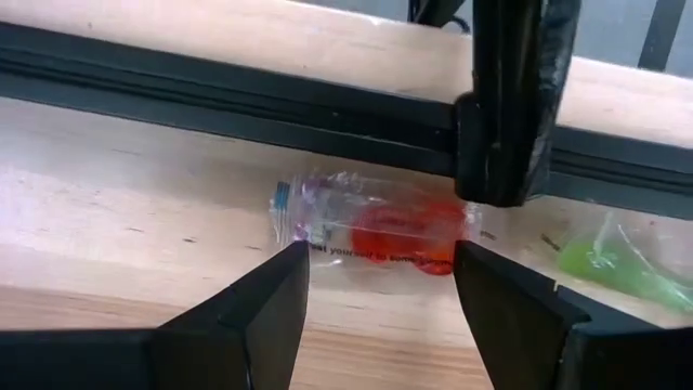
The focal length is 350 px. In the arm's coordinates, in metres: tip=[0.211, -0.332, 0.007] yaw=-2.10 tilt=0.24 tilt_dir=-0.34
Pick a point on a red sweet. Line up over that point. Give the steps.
Red sweet: pixel (373, 230)
Going straight down, the gripper lands at: (385, 245)
Error right in the image ≈ -0.004 m
Error up in the image ≈ 0.006 m
Image right, in the arm's axes = (cos(yaw), sin(yaw)) = (cos(-2.10), sin(-2.10)) = (-0.505, -0.863)
Image up, in the arm's axes = (-sin(yaw), cos(yaw)) = (0.863, -0.505)
Move = error right · image right + error up · image up = -0.004 · (-0.505, -0.863) + 0.006 · (0.863, -0.505) = (0.007, 0.000) m
Goal = tip + move = (0.211, -0.332) + (0.007, 0.000) = (0.218, -0.332) m
Length of the move = √(0.007² + 0.000²) = 0.007 m
Lined up already (within 0.02 m)? 0.007 < 0.02, so yes
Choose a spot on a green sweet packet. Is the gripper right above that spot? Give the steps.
Green sweet packet: pixel (606, 265)
Going straight down, the gripper lands at: (385, 245)
Error right in the image ≈ 0.078 m
Error up in the image ≈ -0.008 m
Image right, in the arm's axes = (cos(yaw), sin(yaw)) = (cos(-2.10), sin(-2.10)) = (-0.505, -0.863)
Image up, in the arm's axes = (-sin(yaw), cos(yaw)) = (0.863, -0.505)
Move = error right · image right + error up · image up = 0.078 · (-0.505, -0.863) + (-0.008) · (0.863, -0.505) = (-0.046, -0.063) m
Goal = tip + move = (0.211, -0.332) + (-0.046, -0.063) = (0.165, -0.395) m
Length of the move = √((-0.046)² + (-0.063)²) = 0.078 m
Lined up (within 0.02 m)? 0.078 ≥ 0.02, so no
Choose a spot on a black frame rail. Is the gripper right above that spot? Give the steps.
Black frame rail: pixel (217, 103)
Going straight down, the gripper lands at: (385, 245)
Error right in the image ≈ -0.051 m
Error up in the image ≈ 0.046 m
Image right, in the arm's axes = (cos(yaw), sin(yaw)) = (cos(-2.10), sin(-2.10)) = (-0.505, -0.863)
Image up, in the arm's axes = (-sin(yaw), cos(yaw)) = (0.863, -0.505)
Move = error right · image right + error up · image up = -0.051 · (-0.505, -0.863) + 0.046 · (0.863, -0.505) = (0.065, 0.021) m
Goal = tip + move = (0.211, -0.332) + (0.065, 0.021) = (0.276, -0.311) m
Length of the move = √(0.065² + 0.021²) = 0.068 m
Lined up (within 0.02 m)? 0.068 ≥ 0.02, so no
